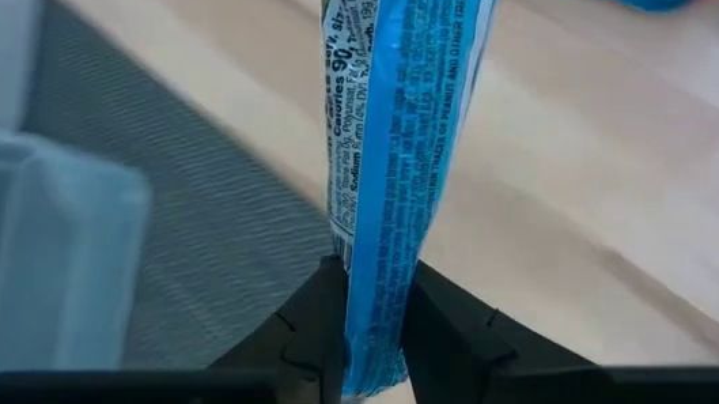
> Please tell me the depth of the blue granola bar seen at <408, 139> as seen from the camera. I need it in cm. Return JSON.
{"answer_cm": 7.8}
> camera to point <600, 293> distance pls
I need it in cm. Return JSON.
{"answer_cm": 24.1}
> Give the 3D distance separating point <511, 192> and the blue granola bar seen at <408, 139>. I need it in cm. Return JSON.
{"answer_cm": 19.1}
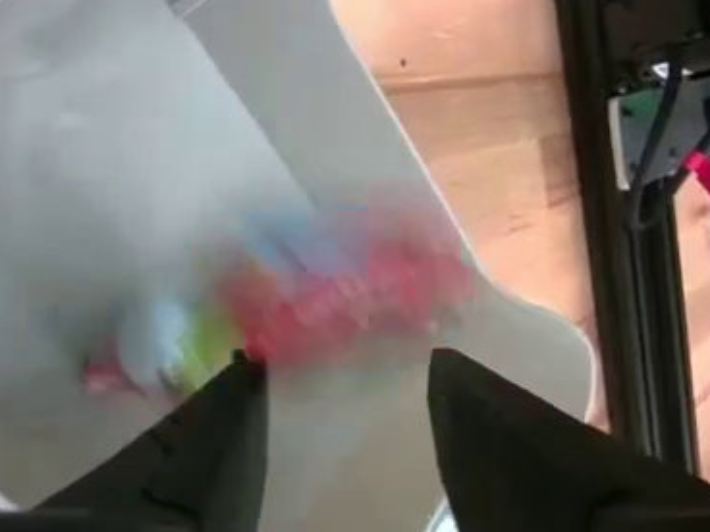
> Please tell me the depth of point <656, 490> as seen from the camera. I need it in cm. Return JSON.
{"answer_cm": 6.5}
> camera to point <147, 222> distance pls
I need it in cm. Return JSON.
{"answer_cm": 19.3}
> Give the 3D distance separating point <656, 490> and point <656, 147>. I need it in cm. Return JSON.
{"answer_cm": 31.0}
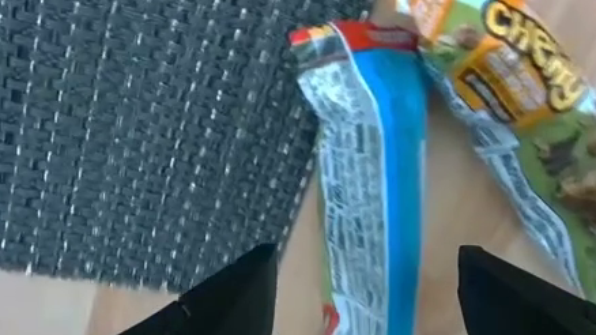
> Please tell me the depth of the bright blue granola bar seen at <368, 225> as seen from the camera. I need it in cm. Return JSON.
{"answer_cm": 10.5}
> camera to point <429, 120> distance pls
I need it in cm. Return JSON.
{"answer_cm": 12.4}
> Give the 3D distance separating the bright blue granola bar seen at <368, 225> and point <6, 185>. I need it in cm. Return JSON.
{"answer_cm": 9.0}
